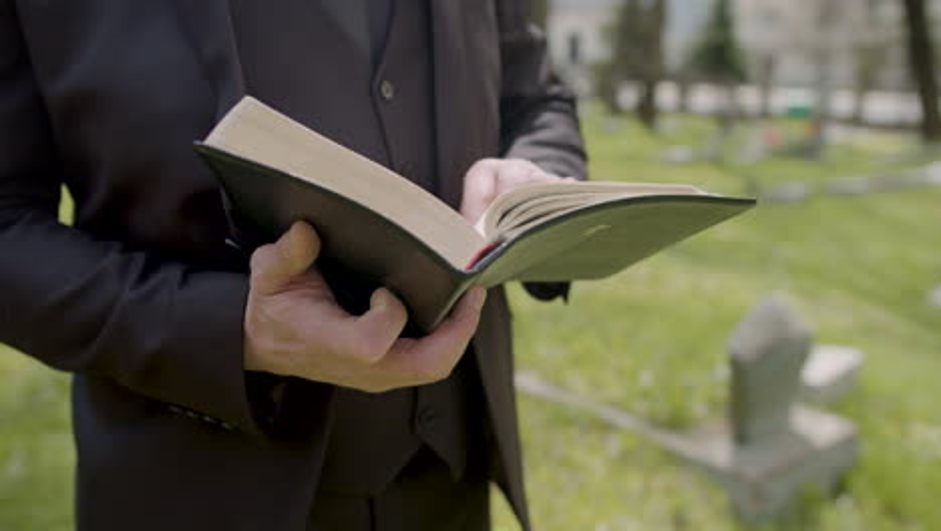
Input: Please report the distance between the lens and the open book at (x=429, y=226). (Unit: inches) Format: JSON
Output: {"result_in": 24.4}
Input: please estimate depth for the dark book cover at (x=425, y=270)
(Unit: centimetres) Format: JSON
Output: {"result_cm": 60.8}
